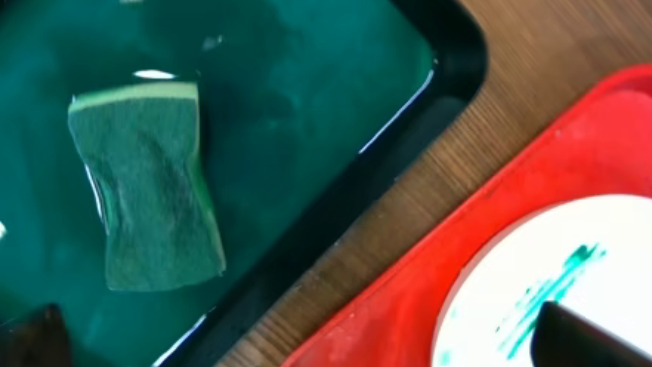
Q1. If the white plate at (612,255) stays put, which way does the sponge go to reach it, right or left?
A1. right

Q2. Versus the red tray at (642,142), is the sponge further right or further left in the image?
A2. left

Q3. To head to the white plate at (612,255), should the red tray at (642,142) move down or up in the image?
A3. down

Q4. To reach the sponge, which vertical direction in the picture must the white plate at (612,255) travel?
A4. up

